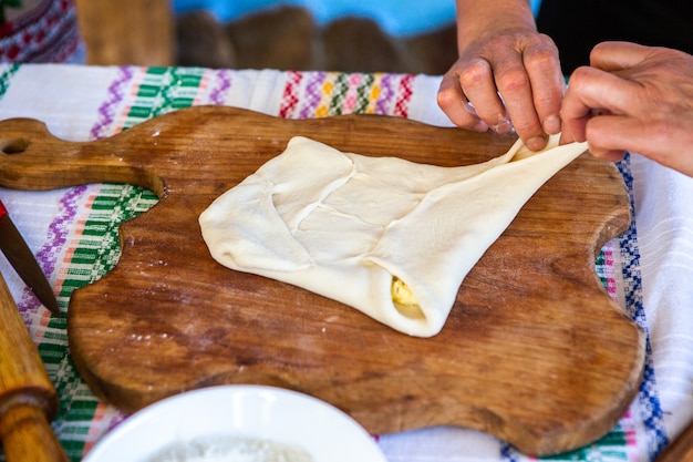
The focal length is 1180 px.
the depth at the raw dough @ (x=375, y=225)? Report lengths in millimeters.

about 849 millimeters

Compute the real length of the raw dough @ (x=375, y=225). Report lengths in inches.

about 11.0 inches

